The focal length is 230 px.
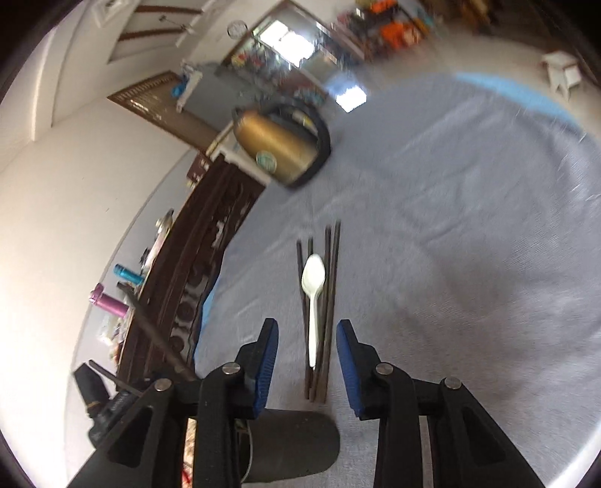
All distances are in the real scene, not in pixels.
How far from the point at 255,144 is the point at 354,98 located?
2.78 meters

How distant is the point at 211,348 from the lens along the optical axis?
472mm

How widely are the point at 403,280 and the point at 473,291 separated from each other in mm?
74

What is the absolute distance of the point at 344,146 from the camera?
44.6cm

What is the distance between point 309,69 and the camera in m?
3.36

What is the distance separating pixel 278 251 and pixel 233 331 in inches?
7.31

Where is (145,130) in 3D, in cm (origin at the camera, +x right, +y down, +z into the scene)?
(-173.3, -146.7, 174.7)

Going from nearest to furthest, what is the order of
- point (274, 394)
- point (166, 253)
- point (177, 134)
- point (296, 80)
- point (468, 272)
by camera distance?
point (468, 272) < point (274, 394) < point (166, 253) < point (177, 134) < point (296, 80)

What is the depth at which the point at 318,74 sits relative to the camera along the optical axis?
3.50 metres

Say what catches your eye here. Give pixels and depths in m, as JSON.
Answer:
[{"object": "white plastic spoon", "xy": [314, 297], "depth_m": 0.285}, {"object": "dark cylindrical holder", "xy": [293, 443], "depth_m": 0.148}]

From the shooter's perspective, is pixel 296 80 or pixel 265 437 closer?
pixel 265 437

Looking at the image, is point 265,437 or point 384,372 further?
point 265,437

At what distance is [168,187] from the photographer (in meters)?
1.77

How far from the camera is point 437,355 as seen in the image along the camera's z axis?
154mm

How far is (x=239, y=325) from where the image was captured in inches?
16.91

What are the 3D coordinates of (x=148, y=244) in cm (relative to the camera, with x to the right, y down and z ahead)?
(-119.1, -15.2, 145.9)

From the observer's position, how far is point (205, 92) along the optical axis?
208.3 cm

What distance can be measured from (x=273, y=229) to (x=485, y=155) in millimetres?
432
